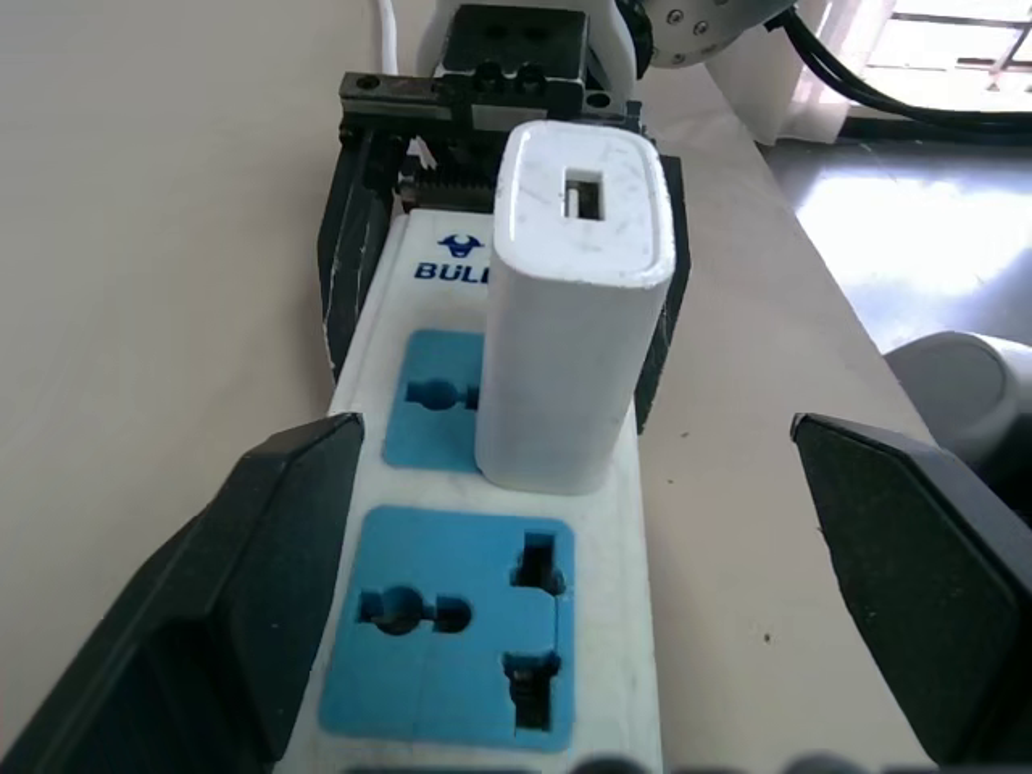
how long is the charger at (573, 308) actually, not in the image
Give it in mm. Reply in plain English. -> around 58 millimetres
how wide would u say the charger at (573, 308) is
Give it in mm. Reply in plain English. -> Approximately 21 millimetres.
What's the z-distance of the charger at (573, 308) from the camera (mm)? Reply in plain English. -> 77 millimetres.
